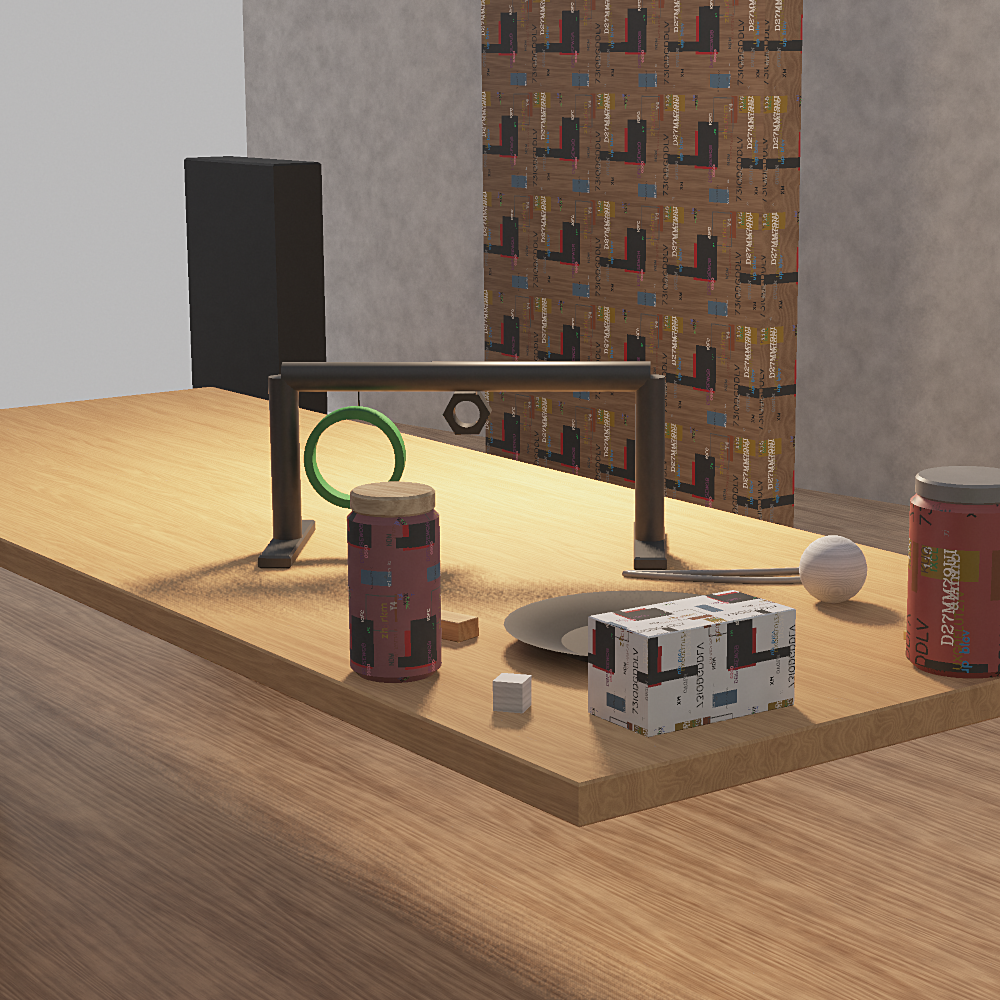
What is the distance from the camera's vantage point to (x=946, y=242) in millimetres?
5263

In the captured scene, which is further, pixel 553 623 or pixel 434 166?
pixel 434 166

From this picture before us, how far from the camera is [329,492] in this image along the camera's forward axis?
203.9 cm

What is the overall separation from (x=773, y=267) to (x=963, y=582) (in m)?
2.235

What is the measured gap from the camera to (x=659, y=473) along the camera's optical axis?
6.665 ft

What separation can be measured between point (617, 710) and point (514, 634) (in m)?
0.190

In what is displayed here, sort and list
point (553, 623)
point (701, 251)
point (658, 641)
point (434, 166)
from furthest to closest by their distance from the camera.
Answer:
point (434, 166) → point (701, 251) → point (553, 623) → point (658, 641)

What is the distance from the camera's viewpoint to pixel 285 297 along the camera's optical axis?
4.136 m

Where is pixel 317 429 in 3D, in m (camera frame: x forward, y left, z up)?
(2.028, 0.167, 0.065)

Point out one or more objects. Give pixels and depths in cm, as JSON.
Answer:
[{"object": "ball", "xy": [833, 569], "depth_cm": 182.8}, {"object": "box", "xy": [691, 662], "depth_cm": 151.0}]

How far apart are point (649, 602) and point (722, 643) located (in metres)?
0.291

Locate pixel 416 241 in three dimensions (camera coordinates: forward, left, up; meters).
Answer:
(6.555, 0.247, 0.766)

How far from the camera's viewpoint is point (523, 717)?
5.079ft

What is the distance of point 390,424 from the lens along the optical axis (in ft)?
6.667

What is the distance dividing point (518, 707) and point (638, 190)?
2.577 metres

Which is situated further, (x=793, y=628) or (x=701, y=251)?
(x=701, y=251)

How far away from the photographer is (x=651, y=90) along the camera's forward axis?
3.959m

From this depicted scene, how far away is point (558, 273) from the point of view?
425.0 cm
